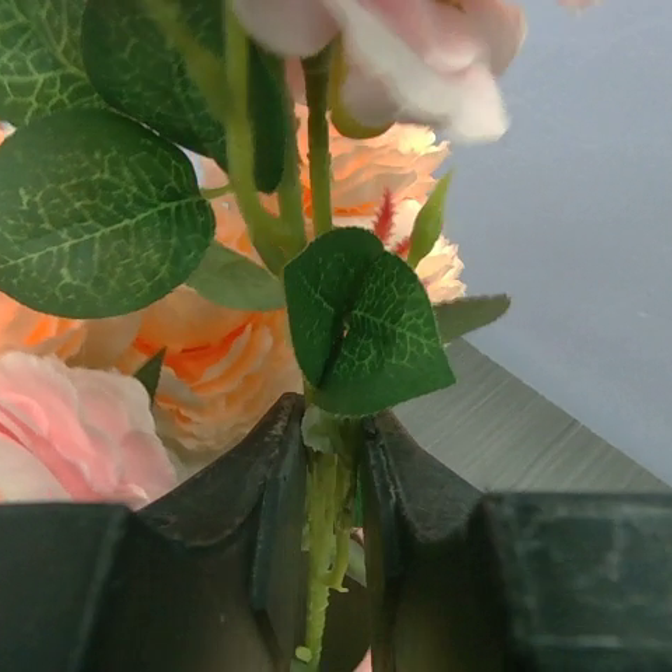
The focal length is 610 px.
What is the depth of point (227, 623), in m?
0.066
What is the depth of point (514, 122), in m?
0.569
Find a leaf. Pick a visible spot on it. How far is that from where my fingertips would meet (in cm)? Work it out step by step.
Where the fingertips would meet: pixel (329, 412), depth ~ 14.9 cm
Leaf: pixel (86, 224), depth ~ 10.9 cm
Ahead = object depth - fingertip depth = 10.9 - 14.9 = -4.0 cm
Right of the fingertips ~ -4.3 cm
Down from the fingertips ~ -3.9 cm
Straight-line distance = sqrt(ahead**2 + right**2 + down**2) = sqrt((-4.0)**2 + (-4.3)**2 + (-3.9)**2) = 7.0 cm
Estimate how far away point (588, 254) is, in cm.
57.1
